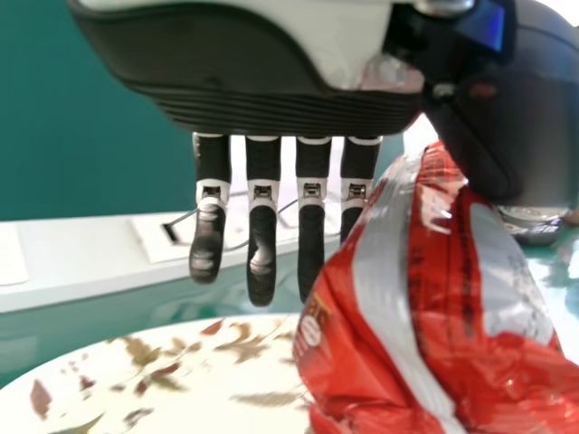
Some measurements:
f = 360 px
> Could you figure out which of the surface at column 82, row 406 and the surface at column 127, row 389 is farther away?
surface at column 127, row 389
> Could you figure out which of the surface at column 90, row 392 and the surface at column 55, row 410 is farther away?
surface at column 90, row 392
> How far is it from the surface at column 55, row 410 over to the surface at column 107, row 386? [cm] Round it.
4
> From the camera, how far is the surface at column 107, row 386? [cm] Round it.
18
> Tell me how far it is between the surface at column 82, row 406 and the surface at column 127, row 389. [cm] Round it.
3
